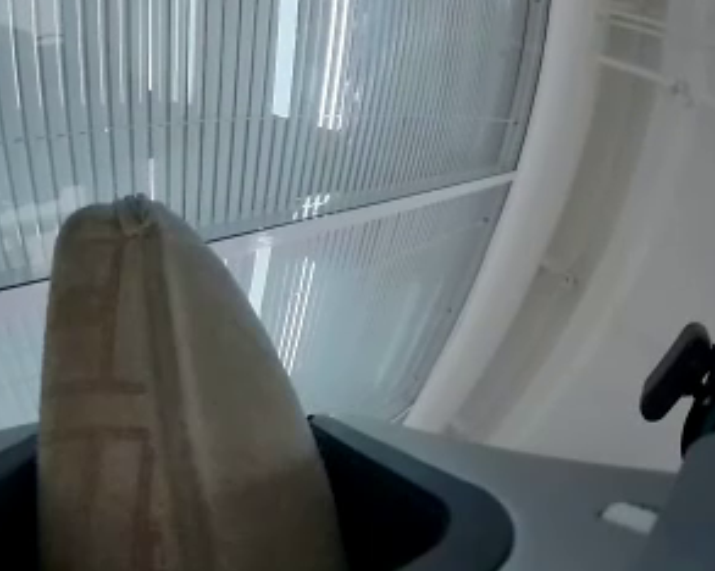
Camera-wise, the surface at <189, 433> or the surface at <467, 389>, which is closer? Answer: The surface at <189, 433> is closer.
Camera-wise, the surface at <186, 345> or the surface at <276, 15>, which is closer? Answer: The surface at <186, 345> is closer.
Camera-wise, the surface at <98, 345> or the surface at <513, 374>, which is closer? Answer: The surface at <98, 345> is closer.
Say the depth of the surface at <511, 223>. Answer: Looks like 1.473 m.
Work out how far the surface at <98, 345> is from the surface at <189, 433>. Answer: About 0.025 m, straight-line.
